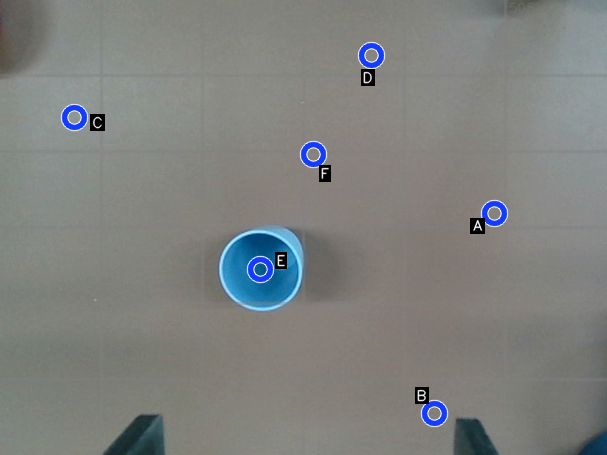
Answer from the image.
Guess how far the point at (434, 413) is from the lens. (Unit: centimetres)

58 centimetres

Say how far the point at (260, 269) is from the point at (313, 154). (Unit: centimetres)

14 centimetres

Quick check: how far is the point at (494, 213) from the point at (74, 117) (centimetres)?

48 centimetres

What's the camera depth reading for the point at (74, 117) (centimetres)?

57 centimetres

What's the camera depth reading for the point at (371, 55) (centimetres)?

53 centimetres

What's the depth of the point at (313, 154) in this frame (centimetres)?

55 centimetres

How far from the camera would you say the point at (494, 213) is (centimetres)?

54 centimetres

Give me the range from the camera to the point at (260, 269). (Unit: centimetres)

57 centimetres

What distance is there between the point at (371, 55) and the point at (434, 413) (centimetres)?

42 centimetres

